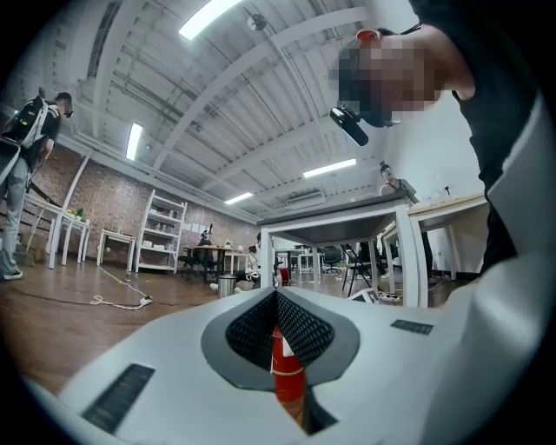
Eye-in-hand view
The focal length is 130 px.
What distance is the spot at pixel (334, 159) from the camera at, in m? 3.03 m
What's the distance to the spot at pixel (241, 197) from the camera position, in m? 3.79 m
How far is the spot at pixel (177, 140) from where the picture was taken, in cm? 221 cm
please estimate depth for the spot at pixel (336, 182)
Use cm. 404 cm
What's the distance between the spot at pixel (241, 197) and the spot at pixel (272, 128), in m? 2.14 m
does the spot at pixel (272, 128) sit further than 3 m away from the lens no
